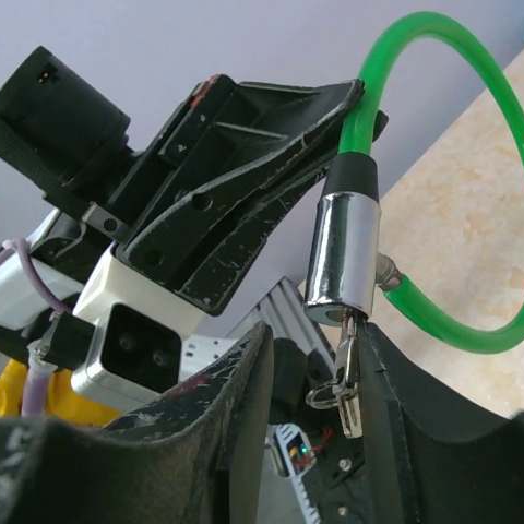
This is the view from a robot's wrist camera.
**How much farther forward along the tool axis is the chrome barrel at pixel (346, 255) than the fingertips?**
15 millimetres

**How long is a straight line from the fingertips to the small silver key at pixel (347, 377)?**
20 millimetres

